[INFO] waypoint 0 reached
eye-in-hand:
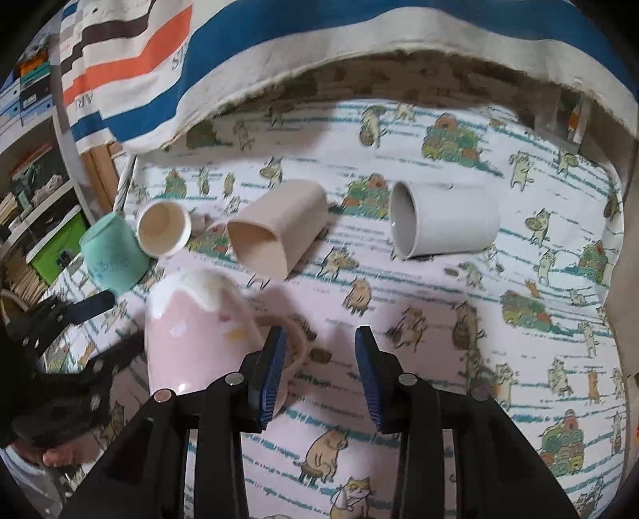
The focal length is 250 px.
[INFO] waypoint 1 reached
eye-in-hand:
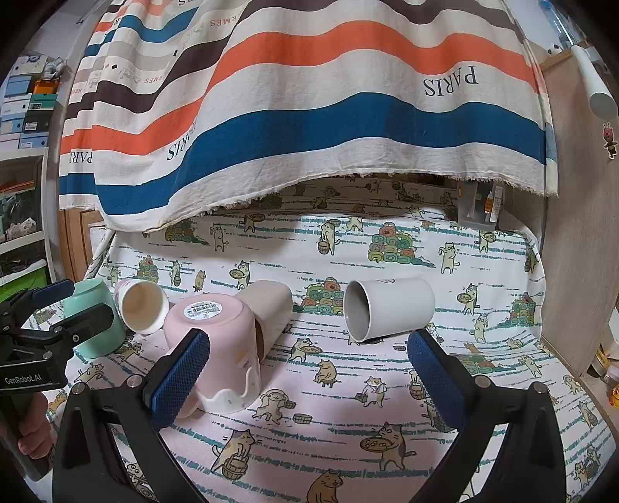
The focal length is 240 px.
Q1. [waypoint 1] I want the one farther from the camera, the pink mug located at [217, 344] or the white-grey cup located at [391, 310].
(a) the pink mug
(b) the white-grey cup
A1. b

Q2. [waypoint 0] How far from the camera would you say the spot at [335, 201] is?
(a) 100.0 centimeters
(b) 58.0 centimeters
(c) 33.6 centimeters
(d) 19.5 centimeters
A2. c

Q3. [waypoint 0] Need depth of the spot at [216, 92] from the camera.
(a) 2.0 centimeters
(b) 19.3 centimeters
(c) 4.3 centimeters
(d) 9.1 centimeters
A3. b

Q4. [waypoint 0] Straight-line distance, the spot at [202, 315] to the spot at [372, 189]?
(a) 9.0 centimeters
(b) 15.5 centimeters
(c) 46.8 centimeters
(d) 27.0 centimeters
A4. d

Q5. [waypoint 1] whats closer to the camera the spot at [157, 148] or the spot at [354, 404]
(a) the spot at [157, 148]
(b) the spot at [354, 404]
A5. b

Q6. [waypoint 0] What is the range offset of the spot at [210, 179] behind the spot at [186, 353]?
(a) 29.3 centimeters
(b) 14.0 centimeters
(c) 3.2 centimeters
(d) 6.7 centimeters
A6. a

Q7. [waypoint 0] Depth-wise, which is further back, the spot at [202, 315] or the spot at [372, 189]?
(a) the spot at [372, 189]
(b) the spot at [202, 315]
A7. a

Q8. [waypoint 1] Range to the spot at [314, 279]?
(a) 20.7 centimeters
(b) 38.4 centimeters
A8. b

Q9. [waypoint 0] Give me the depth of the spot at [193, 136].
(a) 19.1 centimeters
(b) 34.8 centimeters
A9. b

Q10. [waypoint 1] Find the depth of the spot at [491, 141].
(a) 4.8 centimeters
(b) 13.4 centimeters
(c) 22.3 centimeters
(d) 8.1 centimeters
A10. c

